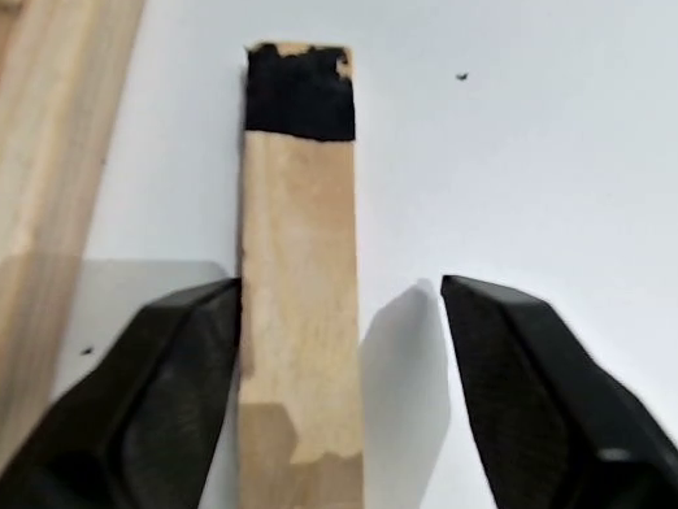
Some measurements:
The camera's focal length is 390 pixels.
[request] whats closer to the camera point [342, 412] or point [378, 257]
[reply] Point [342, 412]
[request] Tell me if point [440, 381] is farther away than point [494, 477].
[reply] Yes
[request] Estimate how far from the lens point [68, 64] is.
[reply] ~9.1 centimetres
